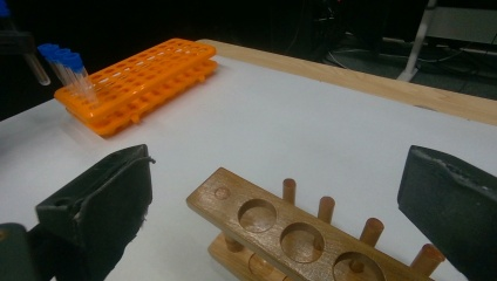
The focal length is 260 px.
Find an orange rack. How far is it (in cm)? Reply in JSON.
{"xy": [135, 84], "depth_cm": 38.0}
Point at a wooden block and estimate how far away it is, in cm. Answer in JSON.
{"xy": [310, 249], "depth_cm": 13.3}
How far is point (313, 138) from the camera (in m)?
0.318
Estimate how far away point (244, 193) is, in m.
0.162
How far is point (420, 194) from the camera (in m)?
0.076
